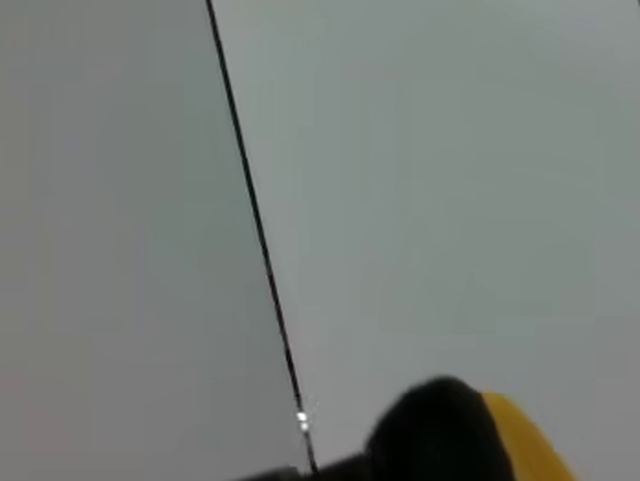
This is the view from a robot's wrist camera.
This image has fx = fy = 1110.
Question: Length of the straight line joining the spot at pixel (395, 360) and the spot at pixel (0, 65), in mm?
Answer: 335 millimeters

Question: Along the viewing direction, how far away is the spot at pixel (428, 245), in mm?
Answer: 669 millimeters

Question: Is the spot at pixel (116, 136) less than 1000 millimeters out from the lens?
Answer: yes

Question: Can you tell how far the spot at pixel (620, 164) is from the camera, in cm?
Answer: 54.7 centimeters

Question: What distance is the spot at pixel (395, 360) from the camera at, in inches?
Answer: 27.5 inches

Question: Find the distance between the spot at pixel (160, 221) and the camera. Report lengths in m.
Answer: 0.789 meters

